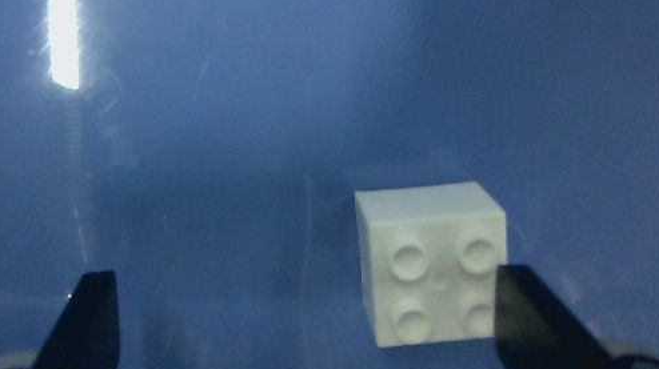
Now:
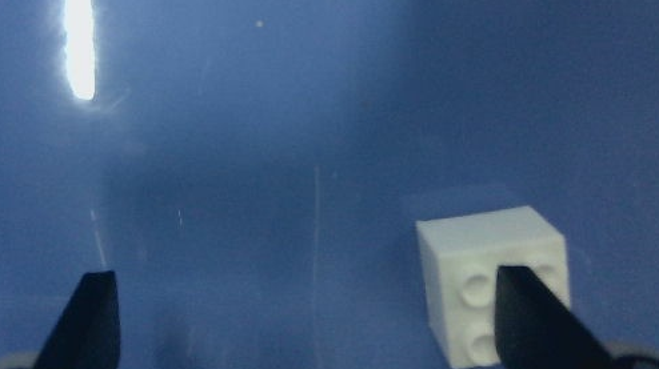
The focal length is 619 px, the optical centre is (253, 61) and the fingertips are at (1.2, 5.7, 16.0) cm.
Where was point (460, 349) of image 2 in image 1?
[388, 326]
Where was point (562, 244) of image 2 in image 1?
[503, 219]
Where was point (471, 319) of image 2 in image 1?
[401, 293]
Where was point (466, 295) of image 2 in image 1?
[396, 267]
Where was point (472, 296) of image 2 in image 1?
[403, 269]
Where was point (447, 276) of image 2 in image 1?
[378, 247]
